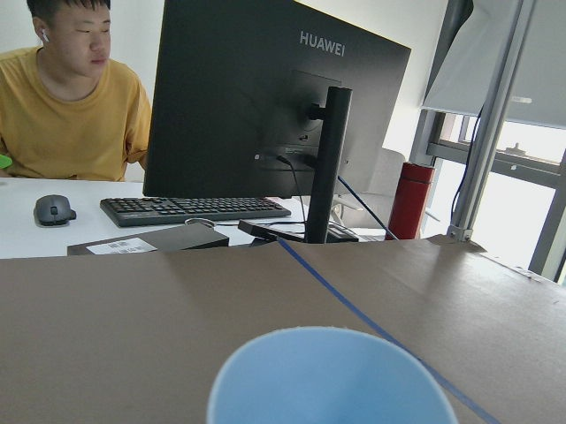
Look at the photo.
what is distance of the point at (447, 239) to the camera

76.0 cm

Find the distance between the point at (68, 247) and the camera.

54.3 cm

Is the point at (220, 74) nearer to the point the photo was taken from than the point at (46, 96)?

yes

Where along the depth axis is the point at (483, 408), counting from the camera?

32.8 cm

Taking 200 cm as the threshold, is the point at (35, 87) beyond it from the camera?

no

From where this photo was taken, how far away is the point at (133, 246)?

57.5 cm

